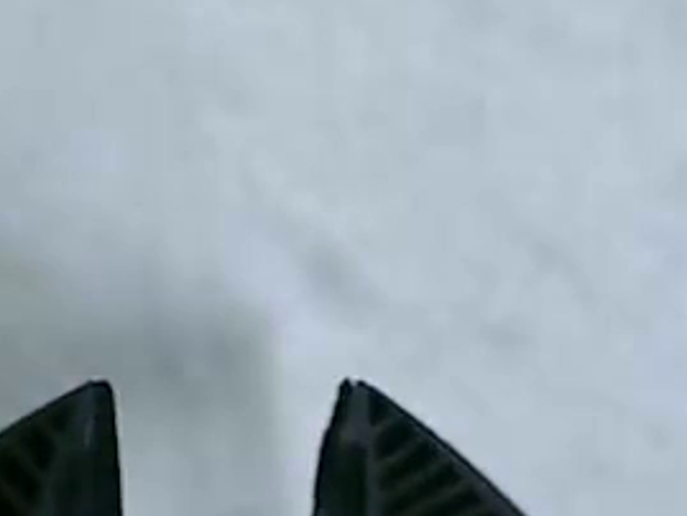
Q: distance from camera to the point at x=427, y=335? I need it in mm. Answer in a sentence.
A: The point at x=427, y=335 lies at roughly 147 mm from the camera.
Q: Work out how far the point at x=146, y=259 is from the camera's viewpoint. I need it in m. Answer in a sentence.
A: The point at x=146, y=259 is at a depth of 0.138 m.
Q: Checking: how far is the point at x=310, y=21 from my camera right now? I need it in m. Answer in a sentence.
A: The camera is separated from the point at x=310, y=21 by 0.137 m.
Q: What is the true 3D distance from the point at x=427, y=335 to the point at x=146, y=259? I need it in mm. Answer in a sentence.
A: Measured point to point, the point at x=427, y=335 and the point at x=146, y=259 are 37 mm apart.
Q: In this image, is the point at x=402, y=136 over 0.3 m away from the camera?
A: nope
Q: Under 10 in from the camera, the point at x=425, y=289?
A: yep
